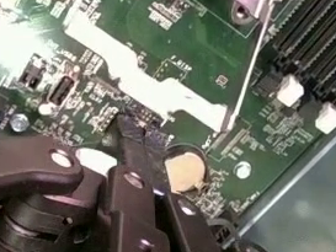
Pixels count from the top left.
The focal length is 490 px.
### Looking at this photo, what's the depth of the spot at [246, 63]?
0.206m

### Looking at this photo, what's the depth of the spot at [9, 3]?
0.184m

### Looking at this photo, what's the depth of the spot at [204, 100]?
0.210m

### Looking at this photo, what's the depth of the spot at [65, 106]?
0.204m

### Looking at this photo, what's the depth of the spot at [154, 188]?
0.132m

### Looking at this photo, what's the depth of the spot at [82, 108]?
0.206m

